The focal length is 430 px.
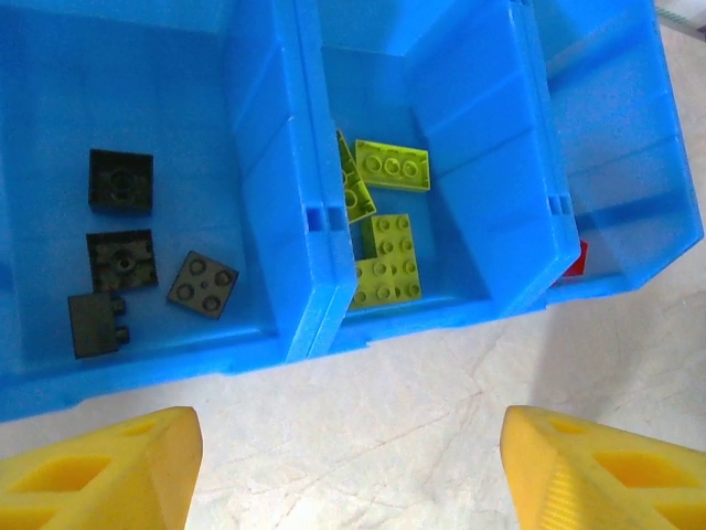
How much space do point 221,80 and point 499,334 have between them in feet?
0.968

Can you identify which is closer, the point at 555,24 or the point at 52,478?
the point at 52,478

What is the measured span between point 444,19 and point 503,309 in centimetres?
21.5

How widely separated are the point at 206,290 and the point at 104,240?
62 mm

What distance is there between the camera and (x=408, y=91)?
14.13 inches

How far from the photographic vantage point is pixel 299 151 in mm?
193

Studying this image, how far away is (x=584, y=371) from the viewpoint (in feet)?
1.344

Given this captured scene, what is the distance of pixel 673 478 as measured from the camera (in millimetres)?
64

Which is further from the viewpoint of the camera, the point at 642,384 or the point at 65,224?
the point at 642,384

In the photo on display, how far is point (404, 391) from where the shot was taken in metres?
0.325

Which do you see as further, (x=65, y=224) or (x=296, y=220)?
(x=65, y=224)

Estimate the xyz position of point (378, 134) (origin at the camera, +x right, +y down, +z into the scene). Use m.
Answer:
(0.025, -0.104, 0.341)

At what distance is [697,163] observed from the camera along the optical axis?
0.547 meters

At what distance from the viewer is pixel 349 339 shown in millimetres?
252

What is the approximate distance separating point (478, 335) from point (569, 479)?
1.002 feet

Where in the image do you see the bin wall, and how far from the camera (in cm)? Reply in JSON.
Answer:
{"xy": [277, 166], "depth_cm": 21.4}

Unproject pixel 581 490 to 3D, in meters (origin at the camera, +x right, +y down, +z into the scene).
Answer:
(0.035, 0.033, 0.063)

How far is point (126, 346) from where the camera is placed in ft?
0.793
